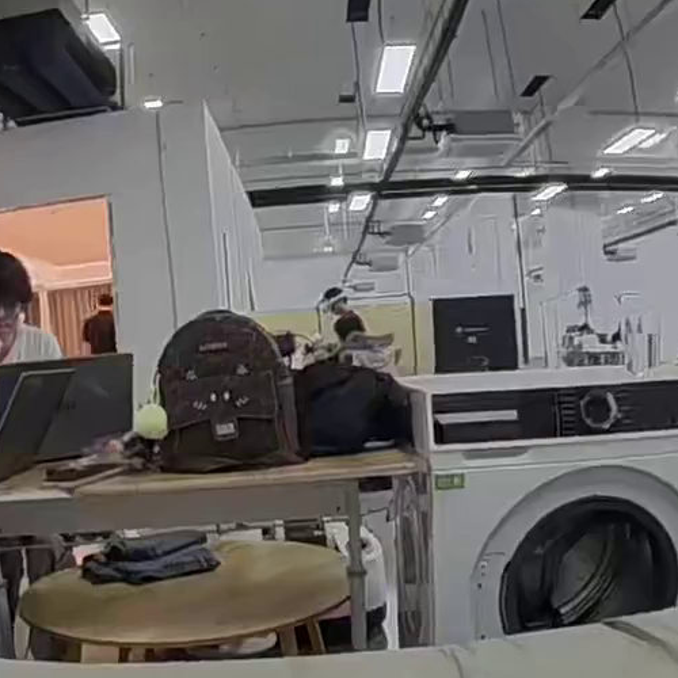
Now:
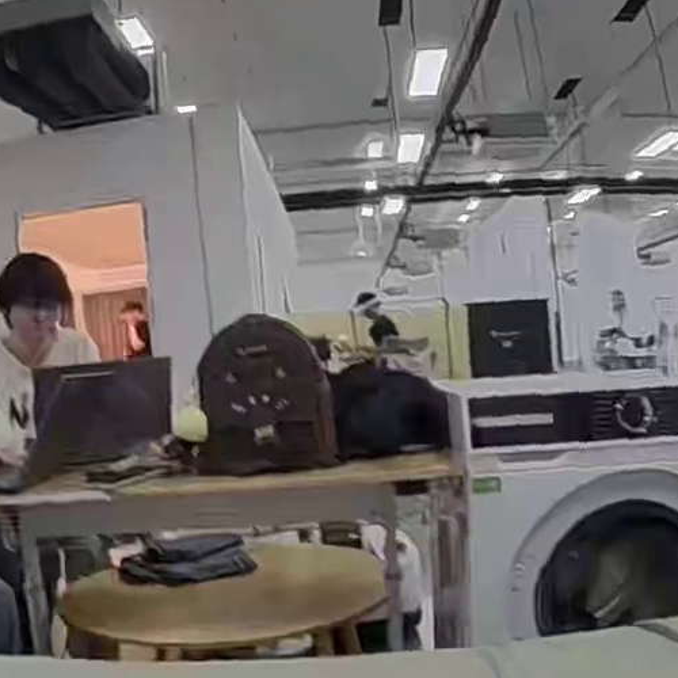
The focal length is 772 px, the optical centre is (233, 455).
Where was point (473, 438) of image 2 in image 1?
[437, 435]
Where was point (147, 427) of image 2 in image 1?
[107, 425]
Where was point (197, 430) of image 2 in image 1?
[157, 428]
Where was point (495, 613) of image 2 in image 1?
[459, 610]
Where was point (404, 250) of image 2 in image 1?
[371, 246]
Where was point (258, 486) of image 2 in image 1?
[219, 483]
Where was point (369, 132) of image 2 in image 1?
[335, 128]
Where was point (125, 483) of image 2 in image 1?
[85, 481]
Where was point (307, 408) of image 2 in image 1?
[268, 406]
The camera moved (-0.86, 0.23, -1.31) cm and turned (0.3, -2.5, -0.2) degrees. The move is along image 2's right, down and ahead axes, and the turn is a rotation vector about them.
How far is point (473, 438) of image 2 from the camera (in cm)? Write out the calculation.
Match in image 1: (437, 435)
Lens distortion: too large to triangulate
Estimated depth ≈ 123.5 cm
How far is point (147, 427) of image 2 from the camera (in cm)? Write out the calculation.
Match in image 1: (107, 425)
Lens distortion: small
Without the rotation = (107, 425) rotated by (-0.3, 2.5, 0.2) degrees = (141, 429)
Parallax in x = 141 − 147 = -6 px, too small to triangulate
Estimated depth ≈ 162.1 cm
